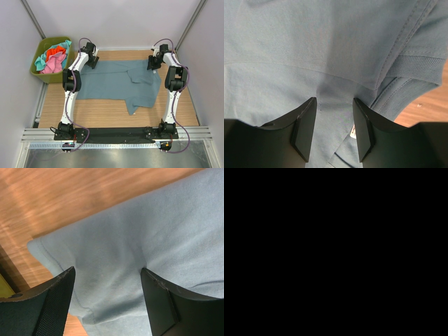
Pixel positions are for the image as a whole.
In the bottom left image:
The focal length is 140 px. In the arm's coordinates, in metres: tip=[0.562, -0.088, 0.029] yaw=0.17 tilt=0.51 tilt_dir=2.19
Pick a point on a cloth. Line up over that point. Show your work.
Cloth: pixel (115, 266)
Going straight down, the gripper lands at: (110, 266)
Error right in the picture ≈ 0.005 m
Error up in the picture ≈ 0.001 m
Picture right, in the arm's axes = (cos(yaw), sin(yaw)) = (cos(0.17), sin(0.17)) = (0.986, 0.169)
Picture up, in the arm's axes = (-sin(yaw), cos(yaw)) = (-0.169, 0.986)
Move = error right * picture right + error up * picture up = 0.005 * (0.986, 0.169) + 0.001 * (-0.169, 0.986) = (0.005, 0.002) m
Goal = tip + move = (0.562, -0.088) + (0.005, 0.002) = (0.567, -0.086) m
Distance to move = sqrt(0.005^2 + 0.002^2) = 0.005 m
Lined up to begin with (within 0.02 m)? 0.005 < 0.02, so yes
